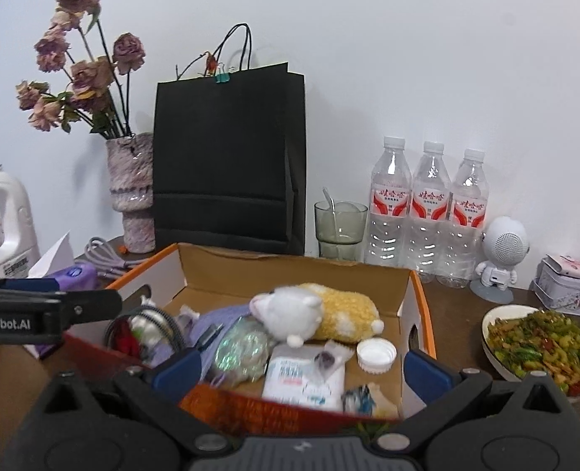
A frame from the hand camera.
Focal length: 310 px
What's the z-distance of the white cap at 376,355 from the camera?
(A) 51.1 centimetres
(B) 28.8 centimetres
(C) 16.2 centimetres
B
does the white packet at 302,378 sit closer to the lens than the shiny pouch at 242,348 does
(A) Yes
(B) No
A
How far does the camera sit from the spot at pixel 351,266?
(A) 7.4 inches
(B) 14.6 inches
B
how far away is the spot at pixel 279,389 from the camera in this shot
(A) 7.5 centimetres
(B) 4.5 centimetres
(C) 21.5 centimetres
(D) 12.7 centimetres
C
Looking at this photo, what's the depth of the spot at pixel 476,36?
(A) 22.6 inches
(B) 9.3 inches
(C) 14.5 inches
C
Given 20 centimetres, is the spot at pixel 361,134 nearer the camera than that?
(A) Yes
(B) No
B
